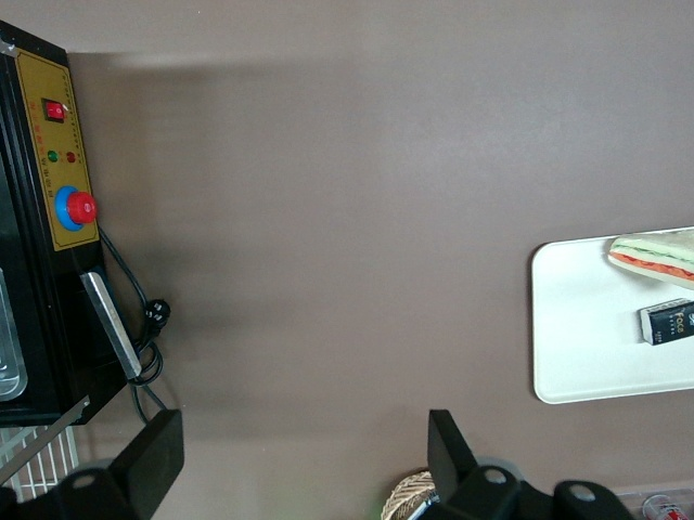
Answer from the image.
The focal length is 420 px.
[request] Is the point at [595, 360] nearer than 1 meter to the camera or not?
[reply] yes
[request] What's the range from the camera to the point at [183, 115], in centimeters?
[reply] The point at [183, 115] sits about 56.7 centimeters away.
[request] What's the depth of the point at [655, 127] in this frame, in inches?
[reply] It's about 23.2 inches away.
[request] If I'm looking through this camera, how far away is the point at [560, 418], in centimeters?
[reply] It's roughly 67.2 centimeters from the lens.
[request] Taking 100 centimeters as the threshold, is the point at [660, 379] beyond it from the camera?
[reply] no
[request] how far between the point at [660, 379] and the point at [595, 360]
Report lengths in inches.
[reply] About 4.4 inches apart.
